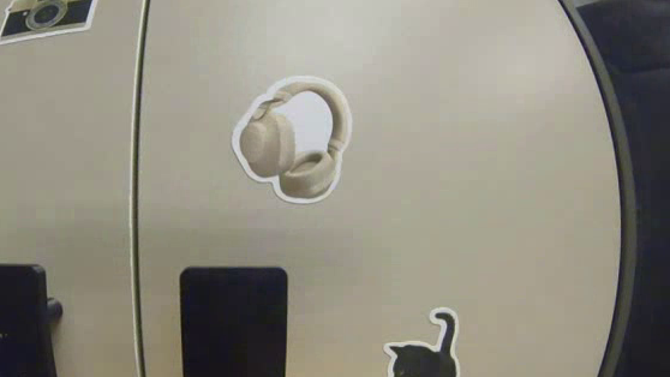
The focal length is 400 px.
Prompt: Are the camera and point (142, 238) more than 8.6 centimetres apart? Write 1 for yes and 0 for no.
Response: 1

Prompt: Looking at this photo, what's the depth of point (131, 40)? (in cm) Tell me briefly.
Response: Approximately 13.5 centimetres.

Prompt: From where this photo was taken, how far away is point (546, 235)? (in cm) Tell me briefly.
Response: I'd say 17.1 centimetres.

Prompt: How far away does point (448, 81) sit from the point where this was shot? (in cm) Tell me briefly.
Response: Roughly 17.0 centimetres.

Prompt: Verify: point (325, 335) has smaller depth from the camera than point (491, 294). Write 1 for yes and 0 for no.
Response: 1

